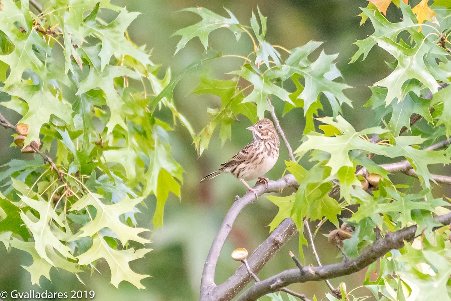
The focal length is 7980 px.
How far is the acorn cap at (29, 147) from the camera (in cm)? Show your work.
Edges: (20, 152), (40, 140)
Actual size ≈ 2.9 cm
Size in the image = √((40 − 20)² + (152 − 140)²) = 23 px
Depth = focal length × actual size ÷ size in the image = 7980 × 2.9 ÷ 23 = 1006.2 cm
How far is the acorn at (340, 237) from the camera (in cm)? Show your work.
Edges: (327, 237), (351, 237)
Actual size ≈ 3.0 cm
Size in the image = 351 − 327 = 24 px
Depth = focal length × actual size ÷ size in the image = 7980 × 3.0 ÷ 24 = 997.5 cm
